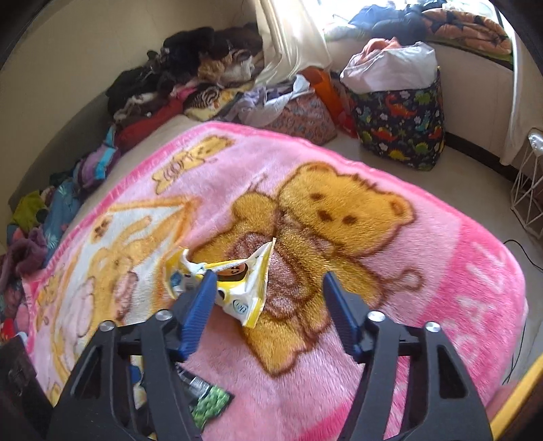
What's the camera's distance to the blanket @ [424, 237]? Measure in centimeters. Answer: 14.9cm
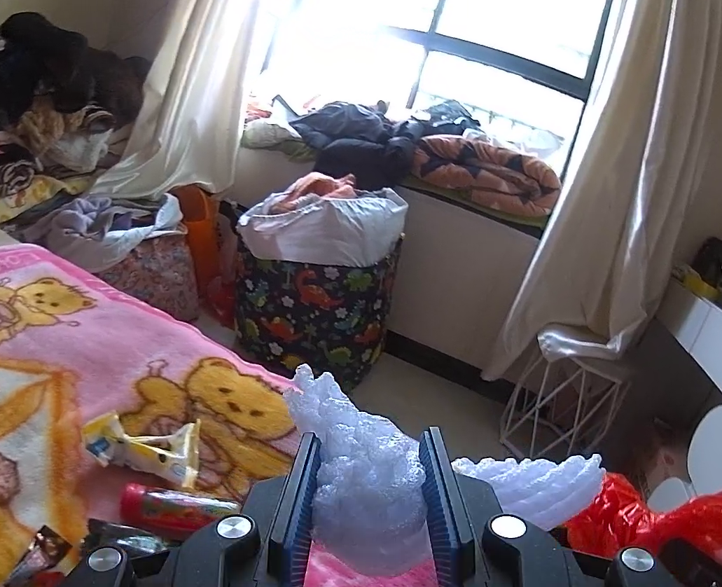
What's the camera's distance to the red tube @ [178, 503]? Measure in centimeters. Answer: 27.2cm
